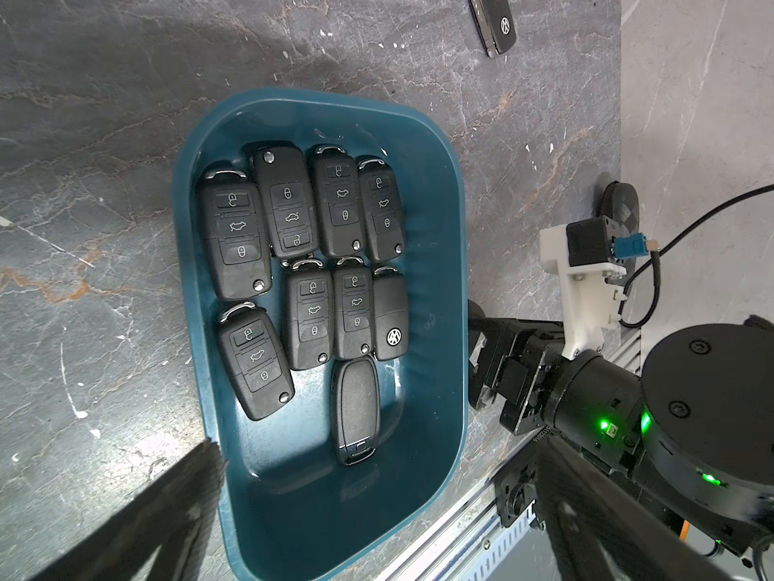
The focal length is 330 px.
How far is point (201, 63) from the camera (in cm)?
18.2
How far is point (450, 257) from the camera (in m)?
0.234
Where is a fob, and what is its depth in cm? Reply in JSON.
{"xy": [249, 342], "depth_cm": 19.4}
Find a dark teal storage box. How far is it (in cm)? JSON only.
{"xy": [307, 513], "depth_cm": 22.1}
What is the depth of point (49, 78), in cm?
15.0
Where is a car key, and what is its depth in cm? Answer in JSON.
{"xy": [310, 305], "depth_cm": 21.0}
